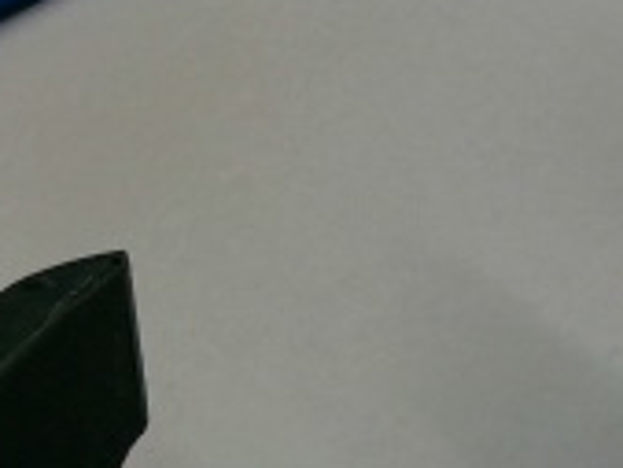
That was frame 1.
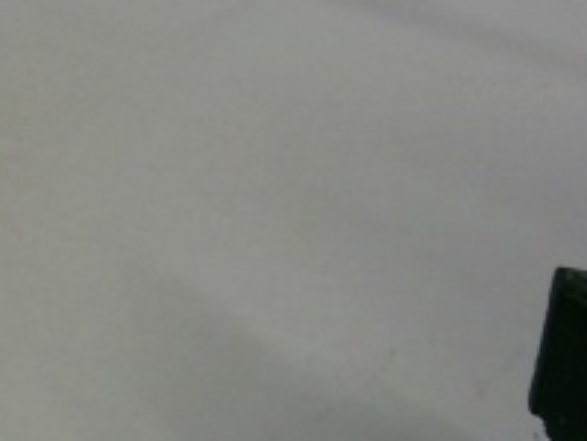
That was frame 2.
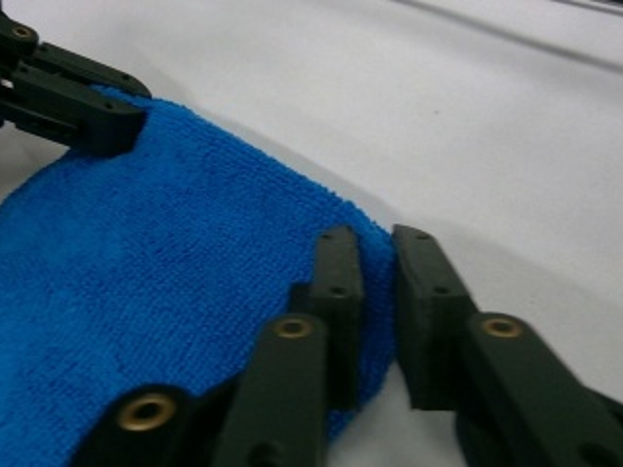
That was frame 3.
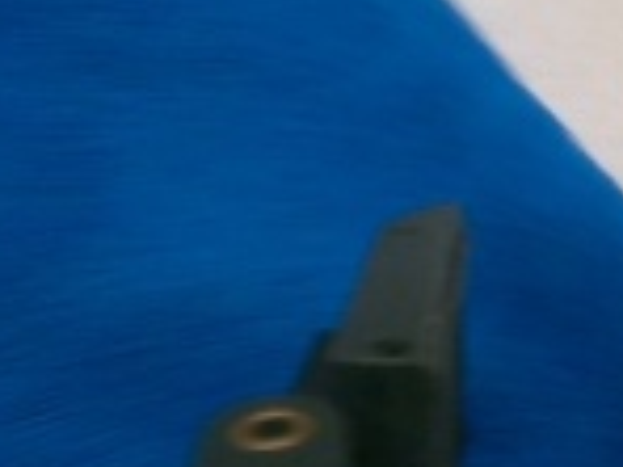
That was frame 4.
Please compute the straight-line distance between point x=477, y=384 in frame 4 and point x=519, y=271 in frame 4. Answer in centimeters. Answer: 2.5
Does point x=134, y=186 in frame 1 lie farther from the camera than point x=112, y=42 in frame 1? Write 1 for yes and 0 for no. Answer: 0
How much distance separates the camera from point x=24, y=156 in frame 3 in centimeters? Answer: 20.3
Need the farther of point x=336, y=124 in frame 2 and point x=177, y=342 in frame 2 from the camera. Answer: point x=336, y=124 in frame 2
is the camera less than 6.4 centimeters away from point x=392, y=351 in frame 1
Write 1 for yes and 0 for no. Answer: 0
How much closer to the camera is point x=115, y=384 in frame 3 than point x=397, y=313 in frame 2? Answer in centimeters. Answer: 5.6
